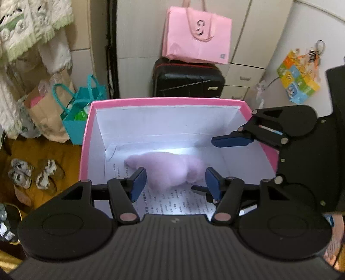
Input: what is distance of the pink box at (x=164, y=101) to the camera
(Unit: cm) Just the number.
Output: 19.0
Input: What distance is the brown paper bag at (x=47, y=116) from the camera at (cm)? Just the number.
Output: 63.5
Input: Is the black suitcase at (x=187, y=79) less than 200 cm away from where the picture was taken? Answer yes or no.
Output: yes
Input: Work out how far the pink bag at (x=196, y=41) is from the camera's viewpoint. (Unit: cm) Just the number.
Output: 65.9
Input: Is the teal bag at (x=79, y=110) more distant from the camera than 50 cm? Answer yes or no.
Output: yes
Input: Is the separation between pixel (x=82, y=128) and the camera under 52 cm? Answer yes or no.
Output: no
